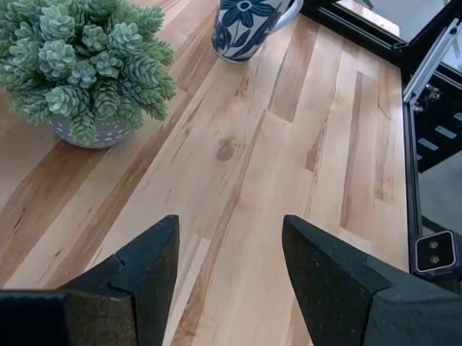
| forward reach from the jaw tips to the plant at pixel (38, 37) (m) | 0.138 |
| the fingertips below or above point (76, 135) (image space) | below |
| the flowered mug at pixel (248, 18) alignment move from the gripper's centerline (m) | right: 0.041 / up: 0.108 |
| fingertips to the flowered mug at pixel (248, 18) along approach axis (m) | 0.335 |
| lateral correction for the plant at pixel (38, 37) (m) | left: 0.127 |
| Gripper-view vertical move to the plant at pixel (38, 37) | up |
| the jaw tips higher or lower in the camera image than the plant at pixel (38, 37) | lower |
